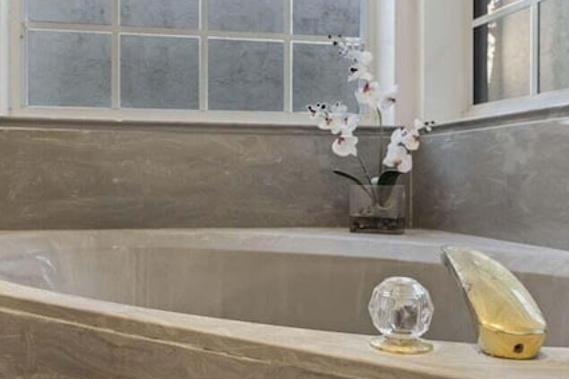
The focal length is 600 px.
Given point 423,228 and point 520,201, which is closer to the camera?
point 520,201

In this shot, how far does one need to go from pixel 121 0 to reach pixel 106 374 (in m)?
1.47

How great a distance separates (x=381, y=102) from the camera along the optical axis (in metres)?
1.70

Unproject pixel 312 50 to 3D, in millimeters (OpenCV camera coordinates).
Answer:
(90, -463, 2002)

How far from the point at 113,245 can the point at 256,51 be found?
824mm

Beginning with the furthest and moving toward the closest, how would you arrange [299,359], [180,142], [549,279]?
[180,142] > [549,279] > [299,359]

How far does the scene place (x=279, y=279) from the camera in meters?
1.47

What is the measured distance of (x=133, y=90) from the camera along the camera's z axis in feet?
6.07

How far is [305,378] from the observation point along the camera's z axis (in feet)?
1.79

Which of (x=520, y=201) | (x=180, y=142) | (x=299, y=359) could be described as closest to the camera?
(x=299, y=359)

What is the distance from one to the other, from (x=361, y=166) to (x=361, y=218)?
21 cm

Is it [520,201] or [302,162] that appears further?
[302,162]

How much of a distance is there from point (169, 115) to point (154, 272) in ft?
1.88

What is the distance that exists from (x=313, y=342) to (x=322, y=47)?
1.58m

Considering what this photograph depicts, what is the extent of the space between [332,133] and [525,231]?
23.8 inches

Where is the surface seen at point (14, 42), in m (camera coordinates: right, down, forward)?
(-0.80, -0.44, 1.72)

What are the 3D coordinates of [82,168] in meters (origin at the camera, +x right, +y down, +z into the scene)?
(-0.56, -0.06, 1.63)

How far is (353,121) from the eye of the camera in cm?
162

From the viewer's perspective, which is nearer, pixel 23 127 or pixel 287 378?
pixel 287 378

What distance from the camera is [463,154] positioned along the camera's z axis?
1598 millimetres

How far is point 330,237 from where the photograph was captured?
5.00 ft

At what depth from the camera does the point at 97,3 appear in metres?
1.82

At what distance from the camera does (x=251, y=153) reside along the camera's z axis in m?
1.74
